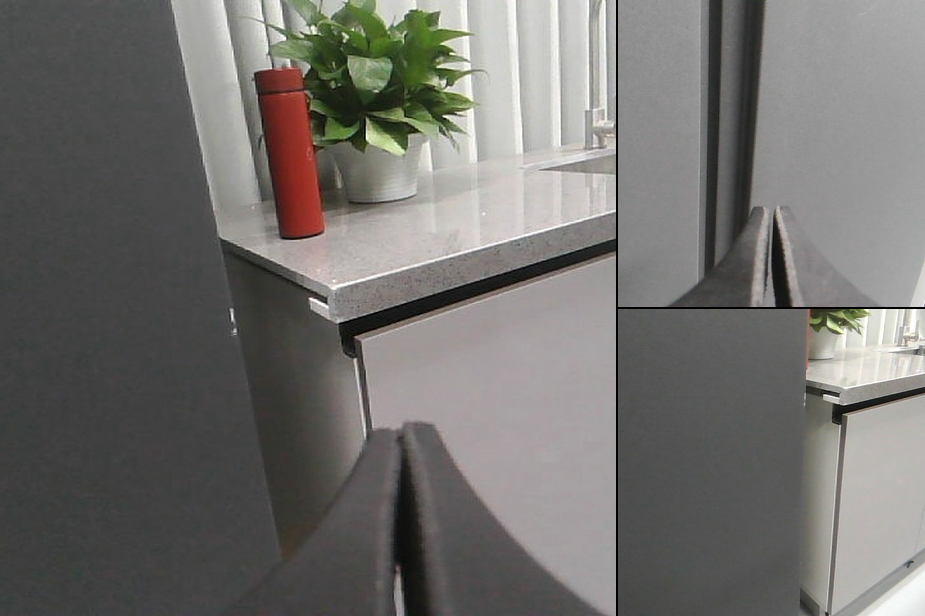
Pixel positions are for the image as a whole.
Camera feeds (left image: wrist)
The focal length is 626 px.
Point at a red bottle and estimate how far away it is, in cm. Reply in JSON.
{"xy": [289, 154], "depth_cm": 84.9}
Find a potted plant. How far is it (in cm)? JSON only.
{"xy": [373, 90], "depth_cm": 94.3}
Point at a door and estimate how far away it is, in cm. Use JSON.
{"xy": [105, 323], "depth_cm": 52.9}
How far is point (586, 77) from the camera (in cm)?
165.2
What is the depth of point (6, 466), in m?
0.509
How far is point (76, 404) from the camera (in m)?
0.530
